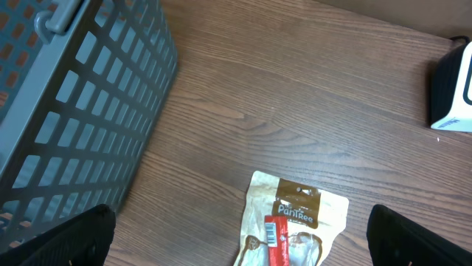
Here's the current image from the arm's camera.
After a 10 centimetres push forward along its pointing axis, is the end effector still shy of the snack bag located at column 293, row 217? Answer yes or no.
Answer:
Yes.
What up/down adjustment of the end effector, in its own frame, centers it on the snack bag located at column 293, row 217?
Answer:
Down 20 centimetres.
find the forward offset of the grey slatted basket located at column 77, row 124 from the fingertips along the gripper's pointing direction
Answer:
13 centimetres.
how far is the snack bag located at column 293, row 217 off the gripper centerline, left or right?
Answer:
Right 8 centimetres.
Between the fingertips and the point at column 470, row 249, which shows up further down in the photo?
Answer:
The point at column 470, row 249.
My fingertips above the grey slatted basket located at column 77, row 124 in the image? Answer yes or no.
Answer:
No.
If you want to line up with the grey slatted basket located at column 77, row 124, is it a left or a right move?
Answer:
Left.
